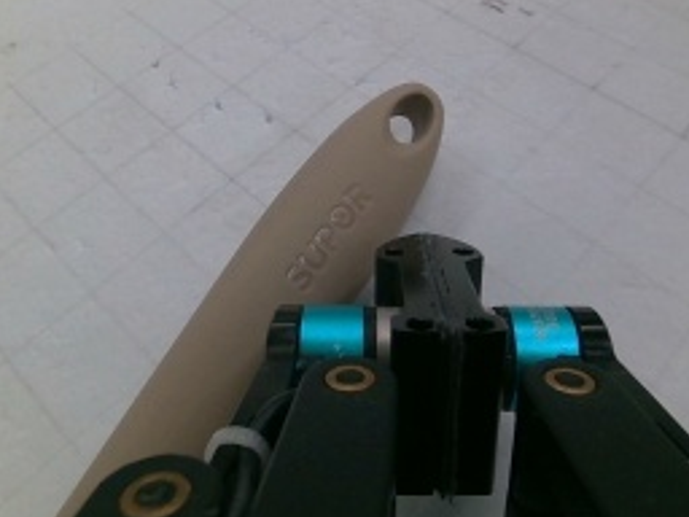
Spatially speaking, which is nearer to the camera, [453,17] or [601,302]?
[601,302]

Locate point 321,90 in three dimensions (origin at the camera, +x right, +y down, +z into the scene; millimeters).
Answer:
(-6, -43, 151)

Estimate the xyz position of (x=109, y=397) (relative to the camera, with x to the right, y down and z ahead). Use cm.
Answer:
(-4.5, 2.6, 11.2)

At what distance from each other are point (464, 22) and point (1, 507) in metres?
0.154

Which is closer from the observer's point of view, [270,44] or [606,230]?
[606,230]

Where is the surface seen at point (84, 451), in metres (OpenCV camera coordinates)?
(-0.047, 0.035, 0.108)

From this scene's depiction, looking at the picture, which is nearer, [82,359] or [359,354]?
[359,354]

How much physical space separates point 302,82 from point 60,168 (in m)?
0.063

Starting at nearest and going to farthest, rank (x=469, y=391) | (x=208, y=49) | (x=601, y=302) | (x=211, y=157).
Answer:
(x=469, y=391)
(x=601, y=302)
(x=211, y=157)
(x=208, y=49)

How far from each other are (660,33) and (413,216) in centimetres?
8.9

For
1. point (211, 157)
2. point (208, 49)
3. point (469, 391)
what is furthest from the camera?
point (208, 49)

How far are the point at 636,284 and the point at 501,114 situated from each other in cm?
5.2

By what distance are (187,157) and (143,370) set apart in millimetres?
54

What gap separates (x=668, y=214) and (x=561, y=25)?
0.064 metres

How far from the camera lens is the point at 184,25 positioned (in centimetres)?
16.8

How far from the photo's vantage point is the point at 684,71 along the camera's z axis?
0.472 ft

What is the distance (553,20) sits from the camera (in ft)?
0.516

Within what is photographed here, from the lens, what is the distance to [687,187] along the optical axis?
0.126m

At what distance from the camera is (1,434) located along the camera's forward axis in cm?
11.1

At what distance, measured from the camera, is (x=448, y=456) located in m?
0.074

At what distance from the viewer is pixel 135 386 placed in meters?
0.113

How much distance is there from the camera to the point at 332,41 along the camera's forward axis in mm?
159

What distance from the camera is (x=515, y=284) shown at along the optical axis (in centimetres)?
11.7
